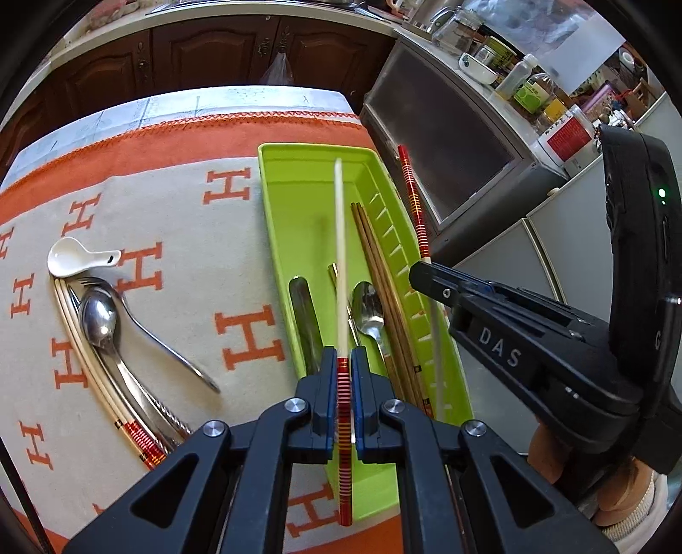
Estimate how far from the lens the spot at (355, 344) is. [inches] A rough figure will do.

around 8 inches

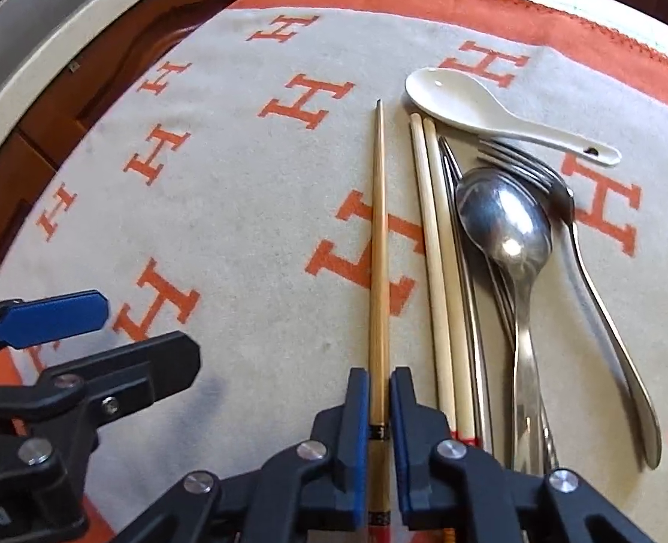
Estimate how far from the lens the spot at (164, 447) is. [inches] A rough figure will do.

around 5 inches

